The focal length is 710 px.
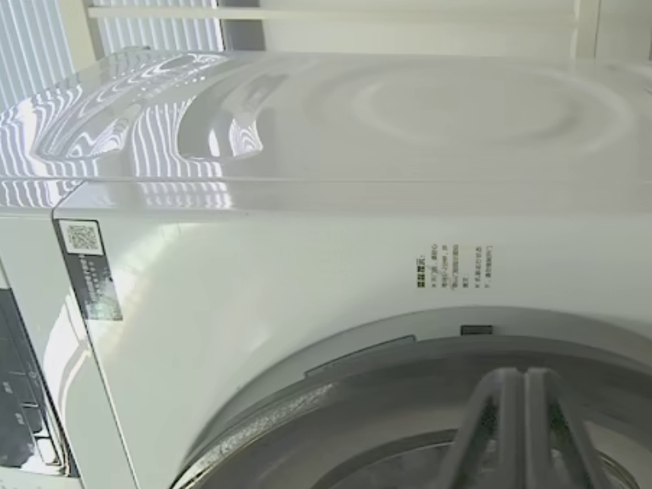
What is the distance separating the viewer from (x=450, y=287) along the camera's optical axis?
0.419 metres

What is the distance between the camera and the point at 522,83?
56.7 cm

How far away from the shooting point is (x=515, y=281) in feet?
1.344

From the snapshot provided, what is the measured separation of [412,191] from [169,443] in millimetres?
239

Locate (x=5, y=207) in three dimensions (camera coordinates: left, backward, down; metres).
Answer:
(0.173, -0.445, -0.019)

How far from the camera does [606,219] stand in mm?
382

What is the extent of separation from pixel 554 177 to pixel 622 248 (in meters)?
0.061

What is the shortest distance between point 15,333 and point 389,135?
10.28 inches

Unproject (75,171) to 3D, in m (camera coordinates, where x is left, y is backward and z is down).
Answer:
(0.145, -0.472, -0.042)

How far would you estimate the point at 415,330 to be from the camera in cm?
40.8

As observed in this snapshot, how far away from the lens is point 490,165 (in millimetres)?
436

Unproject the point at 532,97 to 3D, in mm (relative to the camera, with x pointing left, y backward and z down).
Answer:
(-158, -535, -114)

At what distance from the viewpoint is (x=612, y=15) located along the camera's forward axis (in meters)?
1.038

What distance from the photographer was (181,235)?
42.8 cm

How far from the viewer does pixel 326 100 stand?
1.811ft

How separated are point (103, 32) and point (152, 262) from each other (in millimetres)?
775

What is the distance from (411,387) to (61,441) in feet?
0.843

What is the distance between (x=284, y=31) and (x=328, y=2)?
79 mm
